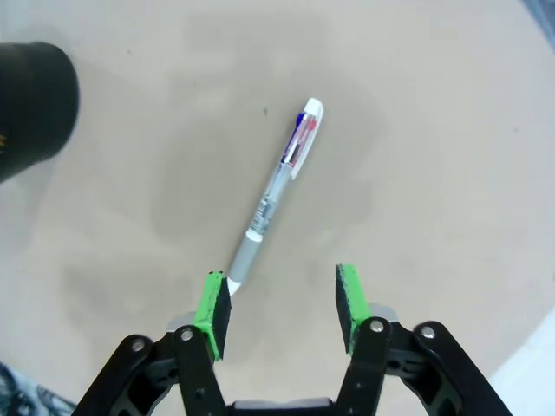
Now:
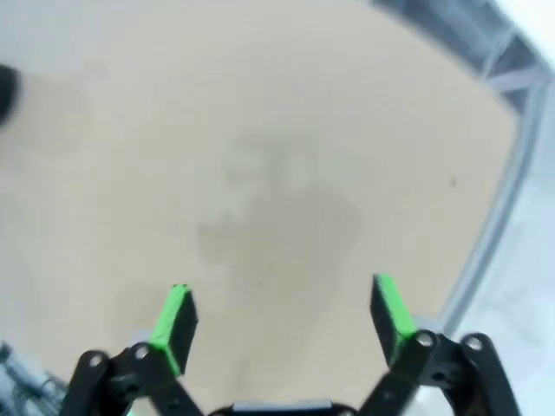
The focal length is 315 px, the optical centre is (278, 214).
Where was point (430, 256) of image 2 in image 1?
[518, 331]
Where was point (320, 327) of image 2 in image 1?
hidden
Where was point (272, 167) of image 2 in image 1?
[454, 272]
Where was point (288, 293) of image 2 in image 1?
hidden
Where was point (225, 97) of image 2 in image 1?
[441, 191]
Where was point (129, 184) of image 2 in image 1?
[291, 283]
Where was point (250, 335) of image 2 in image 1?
hidden
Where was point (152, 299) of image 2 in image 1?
[283, 380]
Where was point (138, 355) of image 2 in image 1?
on the gripper
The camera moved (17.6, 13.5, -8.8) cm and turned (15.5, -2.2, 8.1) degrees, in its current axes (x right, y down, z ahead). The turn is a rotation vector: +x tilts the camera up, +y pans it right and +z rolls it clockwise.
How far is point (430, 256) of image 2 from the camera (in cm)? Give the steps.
Match in image 1: (518, 331)
Lens distortion: too large to triangulate
Depth ≈ 34.0 cm
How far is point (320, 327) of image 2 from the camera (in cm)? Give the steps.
Match in image 1: hidden, so can't triangulate
Depth ≈ 33.7 cm
